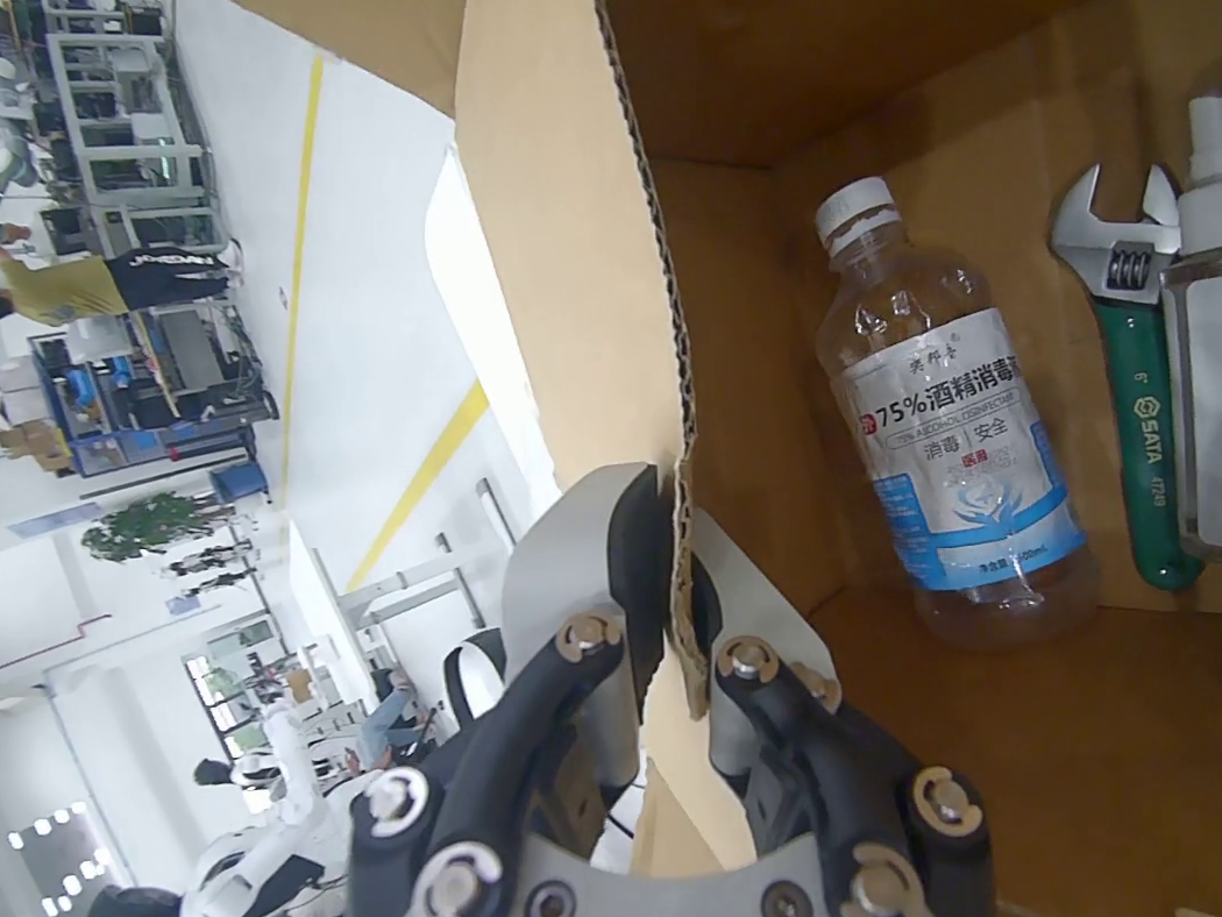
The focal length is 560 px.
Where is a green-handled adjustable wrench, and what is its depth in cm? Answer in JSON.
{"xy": [1117, 256], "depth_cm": 17.0}
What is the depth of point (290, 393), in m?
3.600
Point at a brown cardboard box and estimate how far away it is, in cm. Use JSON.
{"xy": [967, 48], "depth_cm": 17.6}
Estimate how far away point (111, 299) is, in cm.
312.5
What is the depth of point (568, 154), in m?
0.118
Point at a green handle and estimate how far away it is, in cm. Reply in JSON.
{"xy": [1132, 333], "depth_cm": 17.4}
